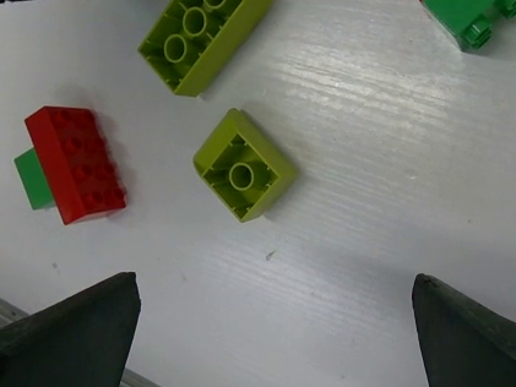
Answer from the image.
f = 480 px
(1) Suppose the robot picks up the yellow-green lego @ [221, 1], then the red lego @ [76, 163]. Which way does its hand move between the picks, left or right?
Solution: left
(2) Reading the picture downward from its upper edge, which comes last, the yellow-green lego @ [221, 1] or the red lego @ [76, 163]?
Solution: the red lego
(3) Suppose a hand presses on the camera-view right side of the red lego @ [76, 163] and shoves it sideways; will the red lego @ [76, 163] go away from the gripper or toward the gripper?
Solution: away from the gripper
